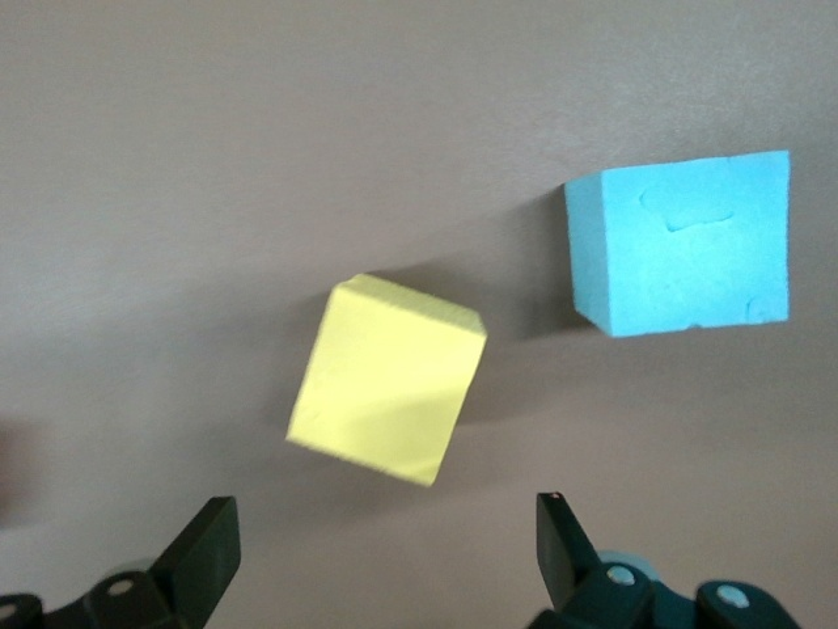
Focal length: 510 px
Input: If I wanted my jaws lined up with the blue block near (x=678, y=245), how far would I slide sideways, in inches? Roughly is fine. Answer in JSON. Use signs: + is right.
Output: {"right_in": 4}
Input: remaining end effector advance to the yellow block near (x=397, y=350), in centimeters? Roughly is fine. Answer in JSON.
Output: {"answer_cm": 3}
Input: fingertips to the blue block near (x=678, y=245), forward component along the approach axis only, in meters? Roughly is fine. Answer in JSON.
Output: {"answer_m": 0.02}
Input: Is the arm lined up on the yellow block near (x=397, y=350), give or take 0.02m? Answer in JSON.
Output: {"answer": false}
